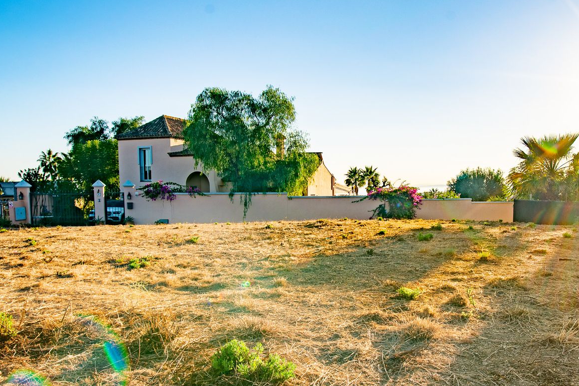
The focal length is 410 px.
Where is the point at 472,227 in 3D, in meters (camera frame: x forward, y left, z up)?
(11.51, -5.49, -1.04)

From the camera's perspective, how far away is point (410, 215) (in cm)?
1769

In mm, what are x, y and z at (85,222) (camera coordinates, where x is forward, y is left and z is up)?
(19397, 8447, -1392)

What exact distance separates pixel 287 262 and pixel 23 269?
371 centimetres

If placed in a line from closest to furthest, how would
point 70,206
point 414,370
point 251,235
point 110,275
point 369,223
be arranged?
point 414,370
point 110,275
point 251,235
point 369,223
point 70,206

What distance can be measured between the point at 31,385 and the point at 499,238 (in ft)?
30.3

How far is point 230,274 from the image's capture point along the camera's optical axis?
6.19 meters

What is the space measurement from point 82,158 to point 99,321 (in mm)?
40769

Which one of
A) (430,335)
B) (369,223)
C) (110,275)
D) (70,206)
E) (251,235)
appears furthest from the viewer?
(70,206)

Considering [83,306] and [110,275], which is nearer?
[83,306]

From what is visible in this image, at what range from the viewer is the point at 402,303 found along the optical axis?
4.33 metres

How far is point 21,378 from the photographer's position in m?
3.10

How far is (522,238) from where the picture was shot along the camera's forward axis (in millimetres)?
9271

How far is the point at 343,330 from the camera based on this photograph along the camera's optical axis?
12.0 ft

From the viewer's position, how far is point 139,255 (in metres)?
7.61

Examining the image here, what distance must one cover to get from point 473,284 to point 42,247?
25.5ft

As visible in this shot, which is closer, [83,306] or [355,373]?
[355,373]

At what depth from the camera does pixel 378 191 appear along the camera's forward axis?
730 inches

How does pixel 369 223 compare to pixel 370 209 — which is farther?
pixel 370 209

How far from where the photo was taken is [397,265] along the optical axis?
636 centimetres

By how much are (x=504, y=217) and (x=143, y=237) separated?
16.2 meters

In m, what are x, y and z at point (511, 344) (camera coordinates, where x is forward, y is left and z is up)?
(3.06, -1.85, -1.27)

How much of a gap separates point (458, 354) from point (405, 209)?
15423 mm
